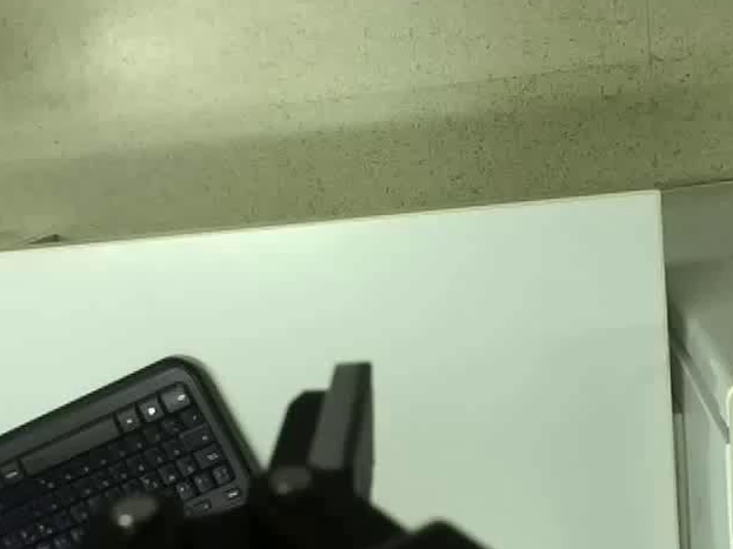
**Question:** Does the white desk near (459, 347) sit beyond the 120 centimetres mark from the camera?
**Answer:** no

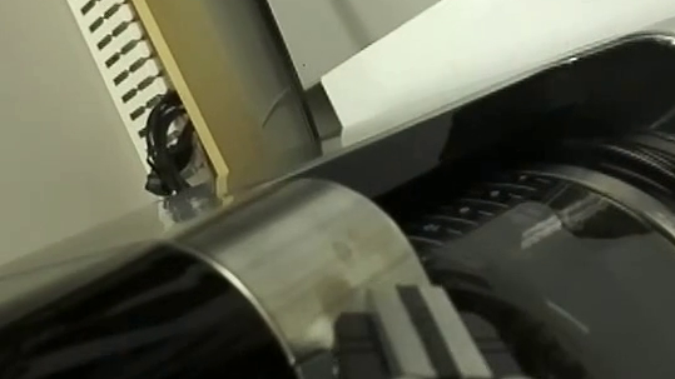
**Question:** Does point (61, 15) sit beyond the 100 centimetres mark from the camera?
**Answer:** no

